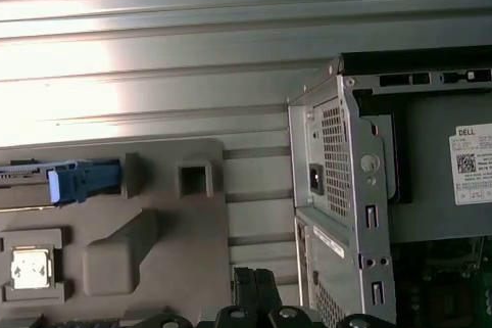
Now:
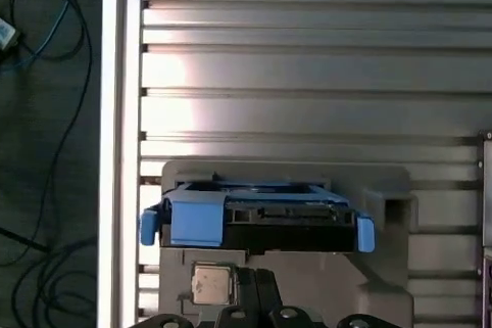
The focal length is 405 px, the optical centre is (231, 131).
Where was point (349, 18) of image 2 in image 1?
[155, 1]
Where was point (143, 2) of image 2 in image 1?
out of view
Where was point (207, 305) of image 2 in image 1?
[28, 289]
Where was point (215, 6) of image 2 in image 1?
[26, 0]
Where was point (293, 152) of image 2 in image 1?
[110, 134]
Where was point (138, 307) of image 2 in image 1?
out of view
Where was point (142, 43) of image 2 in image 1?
out of view
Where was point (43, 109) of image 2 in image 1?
out of view
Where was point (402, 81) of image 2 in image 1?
[210, 56]
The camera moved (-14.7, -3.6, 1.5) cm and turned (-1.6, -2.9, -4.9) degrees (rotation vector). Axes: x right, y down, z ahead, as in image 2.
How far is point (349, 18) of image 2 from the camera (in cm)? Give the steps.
In image 1: (155, 1)
Lens distortion: small
Without the rotation = (155, 1) rotated by (1.6, 2.9, 4.9) degrees = (187, -16)
Disparity in x = 187 - 349 = -162 px
Pixels from centre = 187 - 231 = -44 px
Depth = (focal length * move right - pixels from centre * move ahead) / disparity = (405 * (-14.7) - (-44) * 1.5) / (-162) = (-5953.5 - (-66)) / (-162) = -5887.5 / (-162) = 36.3 cm
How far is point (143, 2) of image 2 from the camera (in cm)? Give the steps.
In image 1: out of view, so can't triangulate
Depth ≈ 36.7 cm
